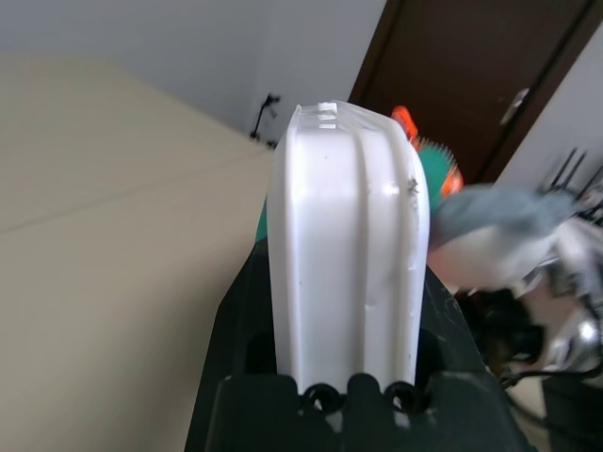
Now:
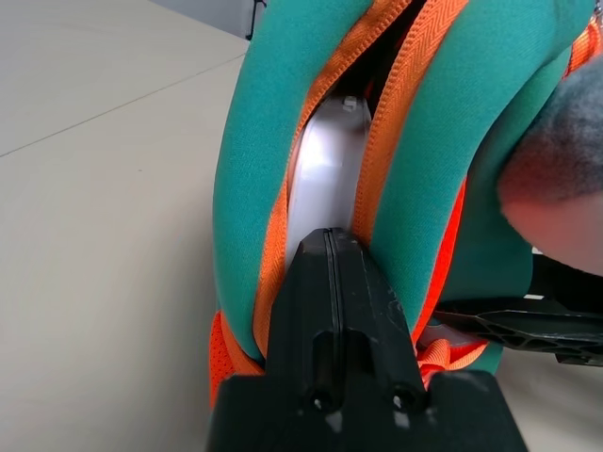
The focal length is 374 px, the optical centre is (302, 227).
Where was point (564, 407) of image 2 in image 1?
hidden
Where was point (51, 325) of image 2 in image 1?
[122, 320]
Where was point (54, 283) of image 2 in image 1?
[123, 294]
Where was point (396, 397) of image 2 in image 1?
on the gripper
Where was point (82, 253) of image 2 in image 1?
[141, 278]
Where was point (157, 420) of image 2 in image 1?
[192, 388]
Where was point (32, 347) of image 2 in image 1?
[111, 331]
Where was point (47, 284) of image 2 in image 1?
[119, 294]
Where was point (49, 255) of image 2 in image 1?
[119, 276]
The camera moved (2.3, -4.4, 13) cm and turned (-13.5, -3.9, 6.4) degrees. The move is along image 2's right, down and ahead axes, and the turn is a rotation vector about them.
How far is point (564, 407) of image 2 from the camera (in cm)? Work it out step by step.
Same point in image 1: hidden, so can't triangulate
Estimated depth: about 28.7 cm
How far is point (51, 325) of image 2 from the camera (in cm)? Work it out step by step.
Same point in image 1: (122, 320)
Lens distortion: small
Without the rotation = (122, 320) rotated by (13.5, 3.9, -6.4) degrees = (164, 246)
Parallax in x = 164 - 51 = 113 px
Pixels from centre = 164 - 302 = -138 px
Depth = (focal length * move right - pixels from centre * move ahead) / parallax = (374 * 2.3 - (-138) * 13) / 113 = (860.2 - (-1794)) / 113 = 2654.2 / 113 = 23.5 cm
